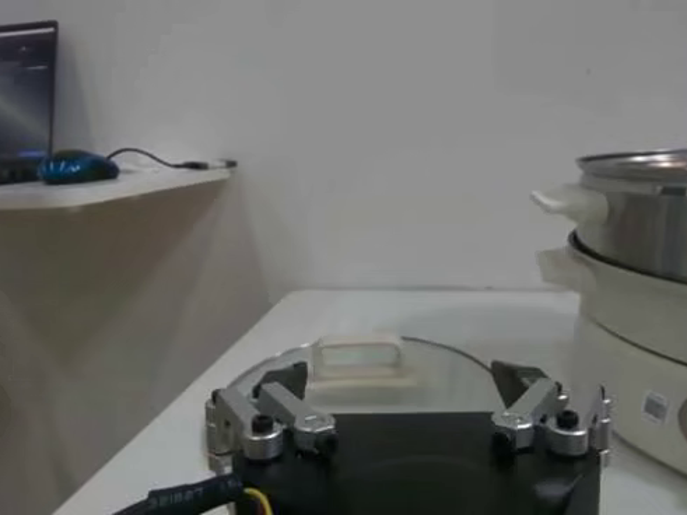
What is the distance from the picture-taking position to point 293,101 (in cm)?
73.2

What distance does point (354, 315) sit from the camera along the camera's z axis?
67.0cm

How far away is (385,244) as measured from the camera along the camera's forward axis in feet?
2.46

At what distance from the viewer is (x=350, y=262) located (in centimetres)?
77.2

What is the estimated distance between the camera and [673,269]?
0.28 meters

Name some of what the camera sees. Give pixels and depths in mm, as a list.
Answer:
- white handle (363, 357): 428 mm
- blue mouse (76, 168): 541 mm

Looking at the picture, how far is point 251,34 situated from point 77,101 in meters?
0.34

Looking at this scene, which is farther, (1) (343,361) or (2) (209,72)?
(2) (209,72)

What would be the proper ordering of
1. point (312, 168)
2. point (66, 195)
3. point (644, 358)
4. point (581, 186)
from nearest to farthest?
point (644, 358), point (581, 186), point (66, 195), point (312, 168)

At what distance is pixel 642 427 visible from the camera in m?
0.31

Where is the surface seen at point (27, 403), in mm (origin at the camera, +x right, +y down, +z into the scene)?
(-662, 307, 1003)

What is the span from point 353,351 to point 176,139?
542 millimetres

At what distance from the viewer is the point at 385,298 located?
72.5cm

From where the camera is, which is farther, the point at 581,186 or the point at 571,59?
the point at 571,59

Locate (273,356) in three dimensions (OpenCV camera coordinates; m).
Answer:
(-0.085, 0.121, 0.570)

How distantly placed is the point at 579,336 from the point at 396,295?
0.37 meters

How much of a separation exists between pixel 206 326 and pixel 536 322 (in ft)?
1.88

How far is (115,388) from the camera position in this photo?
941mm
